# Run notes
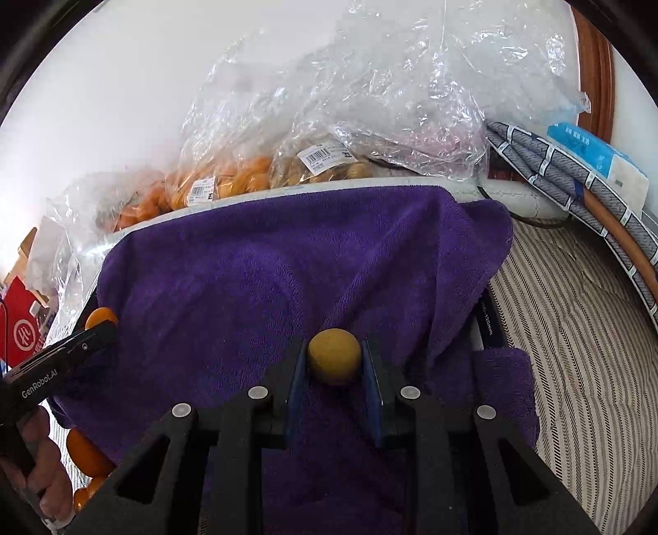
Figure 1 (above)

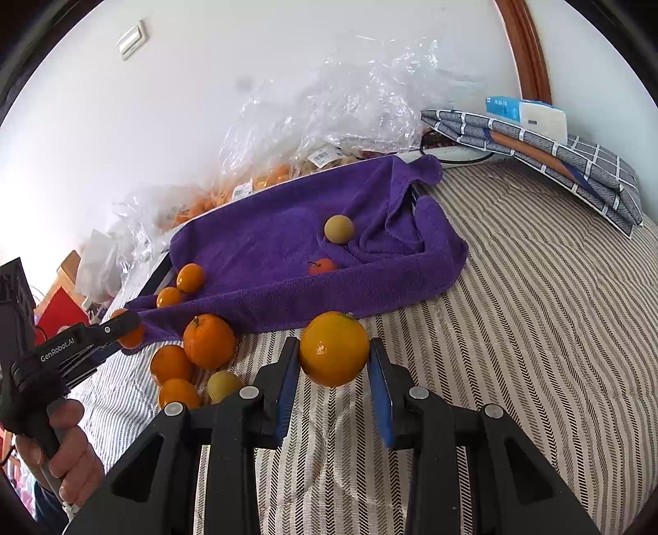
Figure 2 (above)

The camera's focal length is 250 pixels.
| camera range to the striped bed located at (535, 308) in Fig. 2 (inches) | 4.9 |
